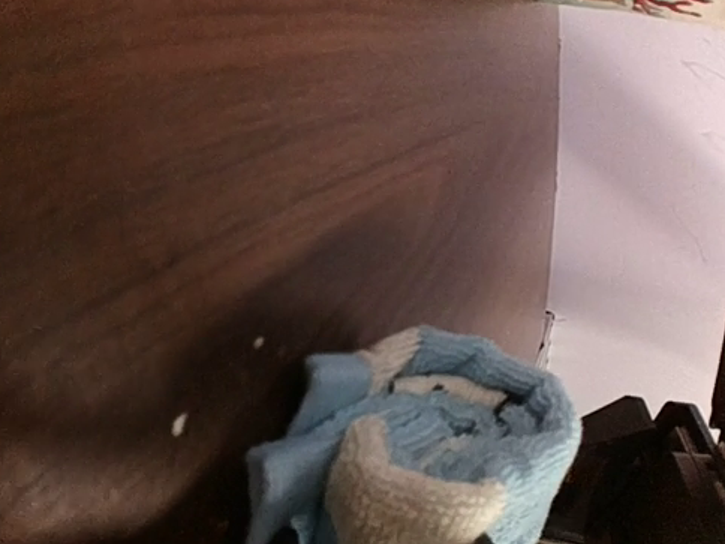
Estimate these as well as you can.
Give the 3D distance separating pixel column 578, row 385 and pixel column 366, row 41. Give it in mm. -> 594
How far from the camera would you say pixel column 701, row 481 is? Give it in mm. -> 131
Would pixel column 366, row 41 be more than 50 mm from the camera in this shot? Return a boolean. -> True
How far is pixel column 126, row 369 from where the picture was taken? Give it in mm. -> 61
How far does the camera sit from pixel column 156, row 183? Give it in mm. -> 62
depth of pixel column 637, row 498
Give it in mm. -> 157
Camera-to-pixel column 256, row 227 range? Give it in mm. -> 83
